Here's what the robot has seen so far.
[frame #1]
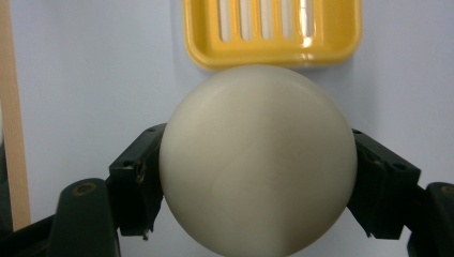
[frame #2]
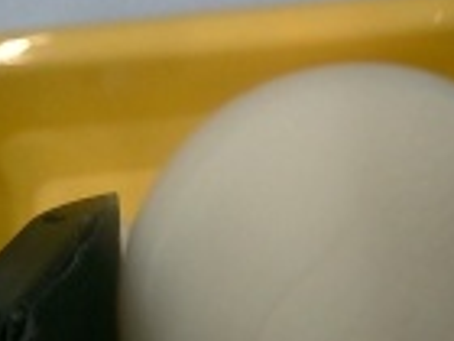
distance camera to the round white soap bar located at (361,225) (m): 0.087
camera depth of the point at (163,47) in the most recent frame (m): 0.106
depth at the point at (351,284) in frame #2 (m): 0.085
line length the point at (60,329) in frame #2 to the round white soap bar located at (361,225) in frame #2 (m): 0.038
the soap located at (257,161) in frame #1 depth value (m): 0.061
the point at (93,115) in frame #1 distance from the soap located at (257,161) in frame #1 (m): 0.188
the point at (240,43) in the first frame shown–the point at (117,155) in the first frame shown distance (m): 0.143
